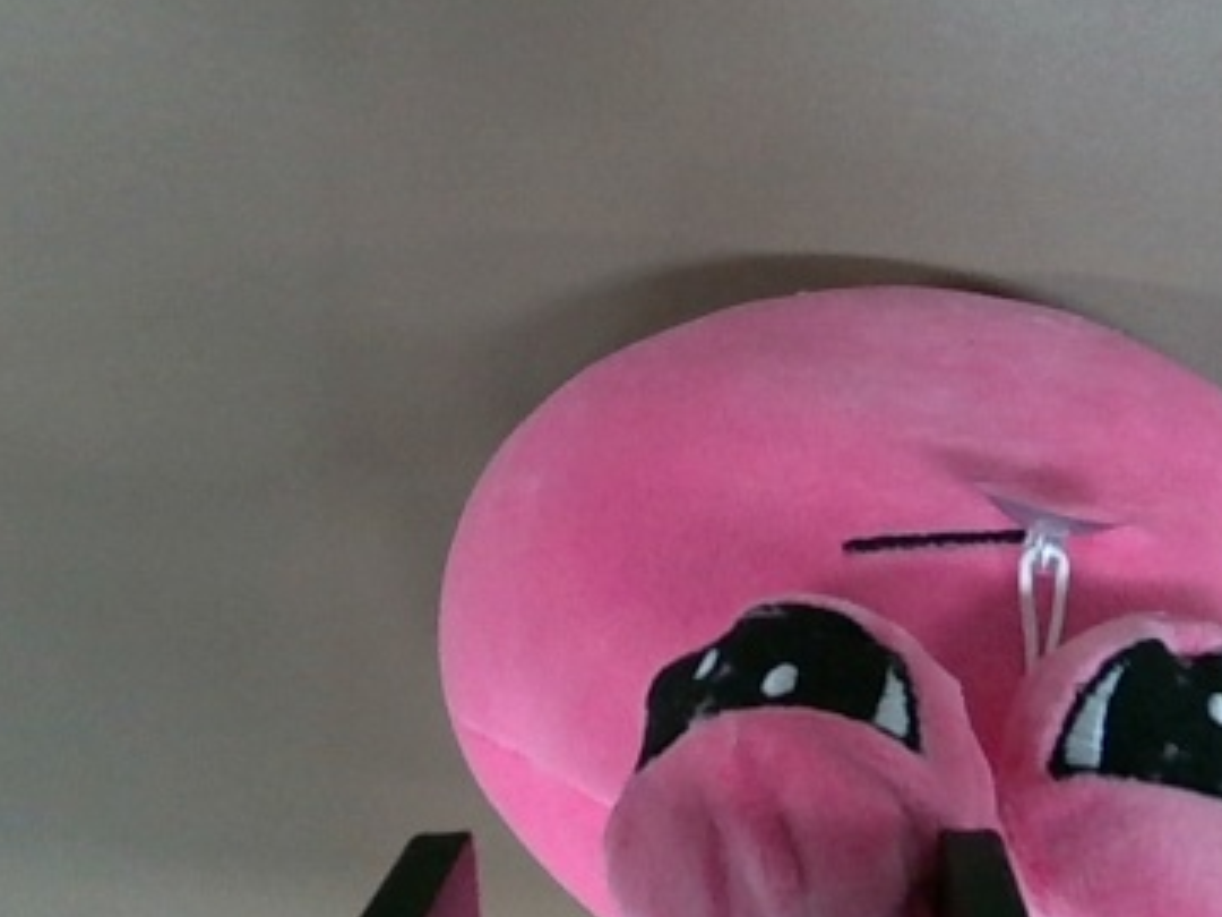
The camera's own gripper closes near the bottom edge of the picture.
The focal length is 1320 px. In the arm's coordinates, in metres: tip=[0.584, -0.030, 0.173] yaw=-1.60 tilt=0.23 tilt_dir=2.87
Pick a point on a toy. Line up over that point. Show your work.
Toy: pixel (795, 663)
Going straight down, the gripper lands at: (706, 891)
Offset right in the picture ≈ 0.010 m
Offset up in the picture ≈ 0.017 m
Picture right, in the arm's axes = (cos(yaw), sin(yaw)) = (cos(-1.60), sin(-1.60)) = (-0.029, -1.000)
Picture up, in the arm's axes = (-sin(yaw), cos(yaw)) = (1.000, -0.029)
Move = offset right * picture right + offset up * picture up = 0.010 * (-0.029, -1.000) + 0.017 * (1.000, -0.029) = (0.017, -0.010) m
Target = tip + move = (0.584, -0.030) + (0.017, -0.010) = (0.601, -0.040) m
Length of the move = sqrt(0.017^2 + (-0.010)^2) = 0.01972 m
Lined up before moving (within 0.02 m)? 0.01972 < 0.02, so yes
